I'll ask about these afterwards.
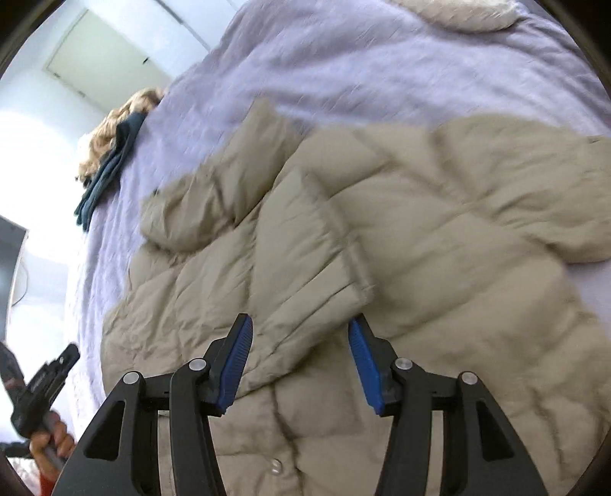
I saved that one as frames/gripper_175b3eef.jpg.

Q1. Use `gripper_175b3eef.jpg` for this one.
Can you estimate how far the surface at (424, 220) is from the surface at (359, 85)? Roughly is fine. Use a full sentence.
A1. The estimated distance from the surface at (424, 220) to the surface at (359, 85) is 9 inches.

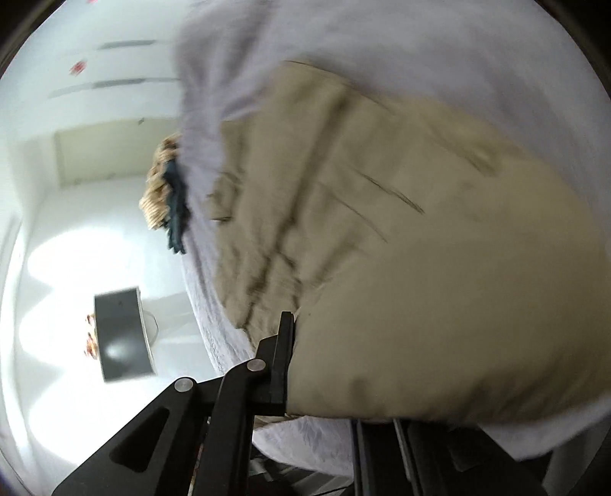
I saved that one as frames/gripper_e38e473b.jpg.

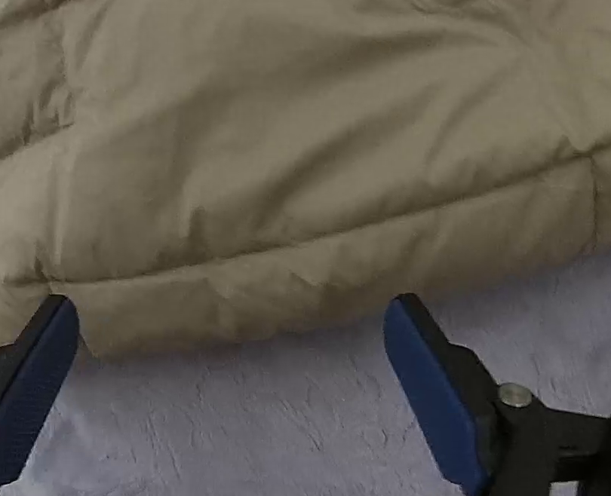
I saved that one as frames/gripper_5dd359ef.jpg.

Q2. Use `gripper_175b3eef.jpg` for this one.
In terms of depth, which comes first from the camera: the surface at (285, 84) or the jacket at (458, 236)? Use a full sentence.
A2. Of the two, the surface at (285, 84) and the jacket at (458, 236), the one nearest the camera is the jacket at (458, 236).

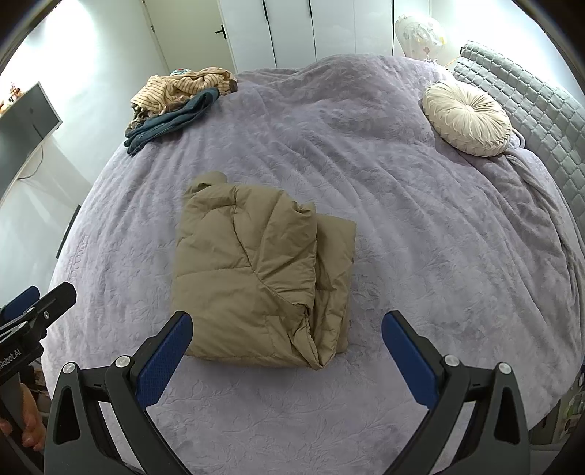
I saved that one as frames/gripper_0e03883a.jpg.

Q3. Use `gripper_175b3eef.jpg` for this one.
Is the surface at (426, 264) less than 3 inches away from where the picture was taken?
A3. No

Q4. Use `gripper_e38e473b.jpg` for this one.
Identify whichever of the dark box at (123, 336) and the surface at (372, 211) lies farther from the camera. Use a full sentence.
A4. Of the pair the dark box at (123, 336) and the surface at (372, 211), the one farther out is the dark box at (123, 336).

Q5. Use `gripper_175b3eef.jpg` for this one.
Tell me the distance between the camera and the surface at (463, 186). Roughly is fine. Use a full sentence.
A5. The depth of the surface at (463, 186) is 6 inches.

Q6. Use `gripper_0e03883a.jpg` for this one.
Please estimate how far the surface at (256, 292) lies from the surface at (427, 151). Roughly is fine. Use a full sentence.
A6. The surface at (256, 292) and the surface at (427, 151) are 27 inches apart.

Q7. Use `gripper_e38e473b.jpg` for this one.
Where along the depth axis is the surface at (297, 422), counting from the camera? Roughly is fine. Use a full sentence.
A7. The surface at (297, 422) sits 16 inches from the camera.

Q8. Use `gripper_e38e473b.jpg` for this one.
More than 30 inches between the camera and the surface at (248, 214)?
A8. No

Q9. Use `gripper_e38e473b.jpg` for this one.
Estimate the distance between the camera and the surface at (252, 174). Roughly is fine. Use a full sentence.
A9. The surface at (252, 174) sits 14 inches from the camera.

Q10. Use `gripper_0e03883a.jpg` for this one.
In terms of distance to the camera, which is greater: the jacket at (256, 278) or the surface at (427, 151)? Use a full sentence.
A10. Checking the jacket at (256, 278) against the surface at (427, 151), the farther from the camera turns out to be the surface at (427, 151).

